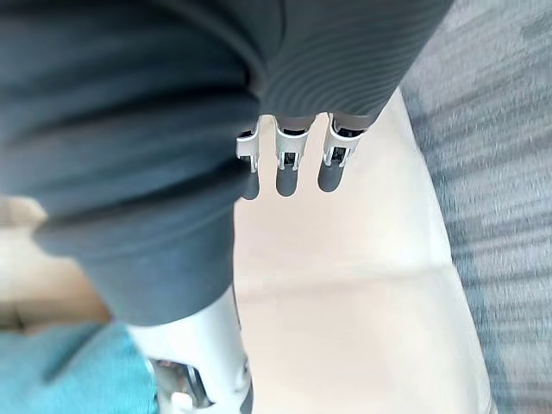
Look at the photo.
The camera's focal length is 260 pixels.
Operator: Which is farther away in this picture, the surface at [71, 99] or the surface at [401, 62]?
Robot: the surface at [401, 62]
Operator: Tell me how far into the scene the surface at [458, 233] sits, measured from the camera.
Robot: approx. 19 in
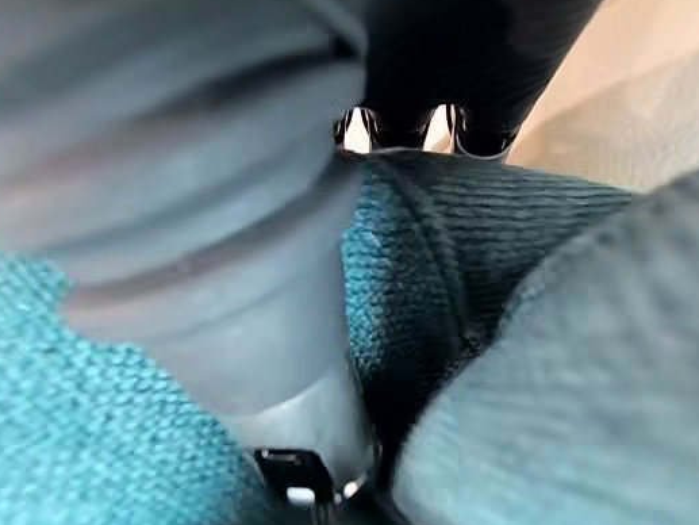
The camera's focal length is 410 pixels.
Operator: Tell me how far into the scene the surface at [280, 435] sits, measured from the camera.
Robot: approx. 2 in
